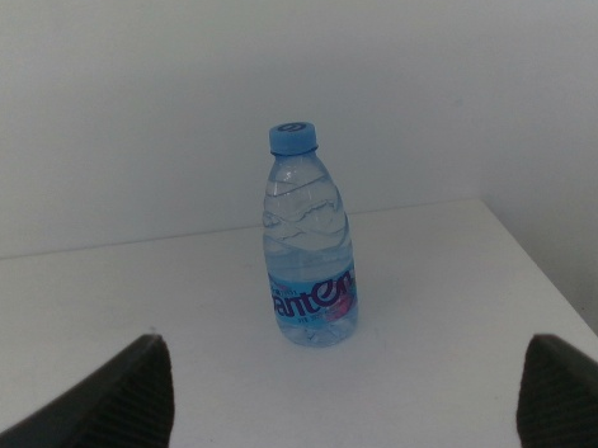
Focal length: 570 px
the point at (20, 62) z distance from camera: 22.8 inches.
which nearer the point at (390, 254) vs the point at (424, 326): The point at (424, 326).
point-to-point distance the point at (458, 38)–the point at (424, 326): 12.0 inches.
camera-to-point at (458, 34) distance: 22.6 inches.
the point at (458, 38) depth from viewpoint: 22.7 inches.
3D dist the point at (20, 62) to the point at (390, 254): 16.2 inches.
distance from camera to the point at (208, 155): 24.6 inches.
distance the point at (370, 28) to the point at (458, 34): 3.5 inches.
